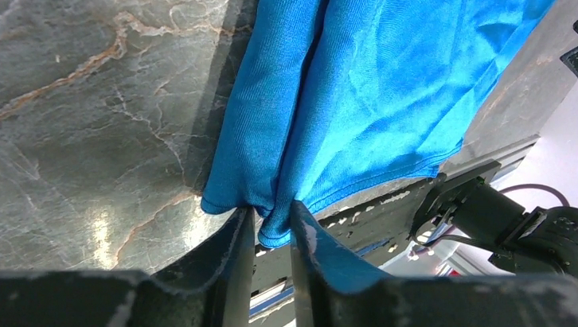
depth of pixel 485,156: 16.9 inches.
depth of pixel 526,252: 13.7 inches.
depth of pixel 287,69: 4.6 inches.
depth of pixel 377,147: 8.1 inches.
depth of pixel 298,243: 4.5 inches.
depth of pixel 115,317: 1.3 inches.
